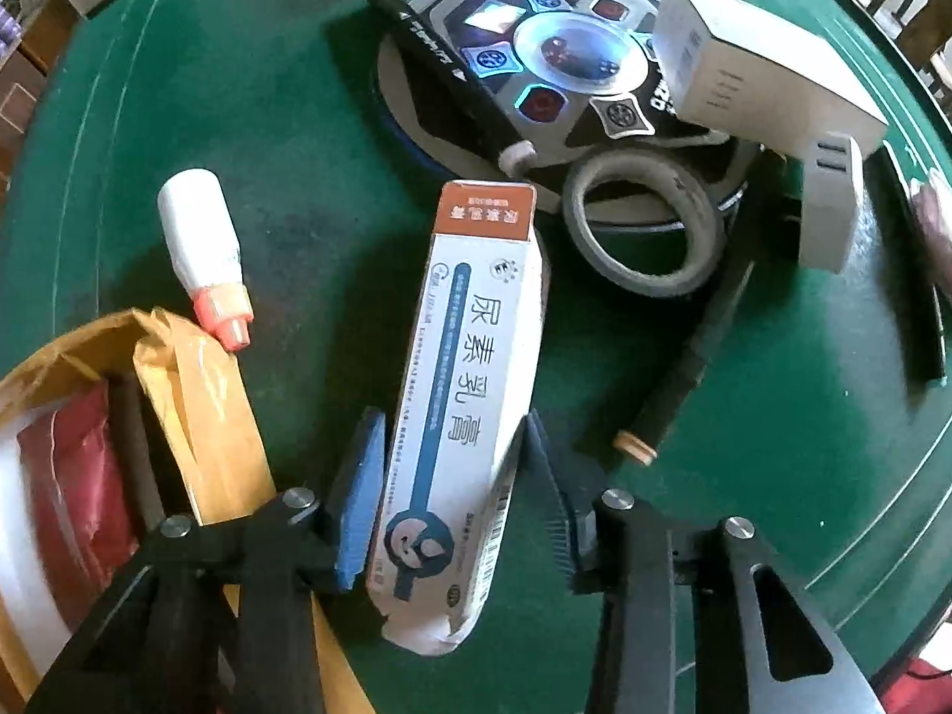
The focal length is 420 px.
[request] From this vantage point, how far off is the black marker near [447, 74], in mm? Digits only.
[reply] 143
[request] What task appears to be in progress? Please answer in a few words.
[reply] Picking up a carton
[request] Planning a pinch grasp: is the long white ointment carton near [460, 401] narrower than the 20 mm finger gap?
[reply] nope
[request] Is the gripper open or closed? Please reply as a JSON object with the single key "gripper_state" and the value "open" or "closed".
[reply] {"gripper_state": "open"}
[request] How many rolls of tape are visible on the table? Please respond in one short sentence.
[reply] There is one roll of tape on the table.
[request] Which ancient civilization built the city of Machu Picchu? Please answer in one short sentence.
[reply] Machu Picchu was built by the Inca civilization.
